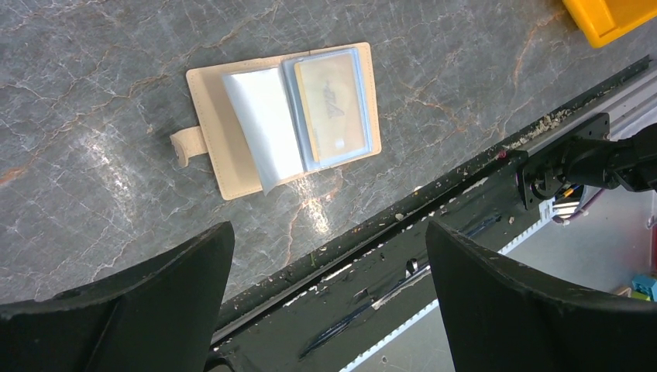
Is the fingertip distance to the gold credit card at pixel (325,74) shorter than 10 cm?
A) Yes B) No
B
